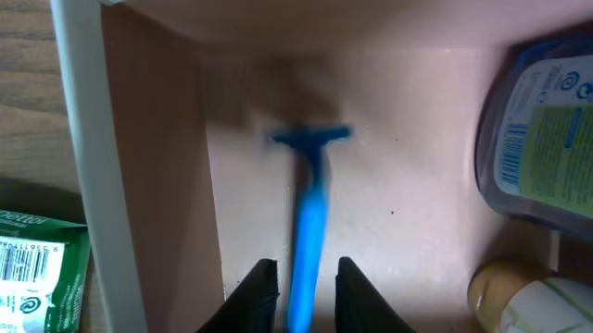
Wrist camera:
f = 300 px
For the shortest reach from an image edge to the green Dettol soap packet at (x=44, y=243), should the arm enter from the left or right edge?
Options: right | left

left

In an image editor, if I drag the green Dettol soap packet at (x=44, y=243) horizontally until it overlaps the gripper, which direction, right or left, do I drag?
Options: right | left

right

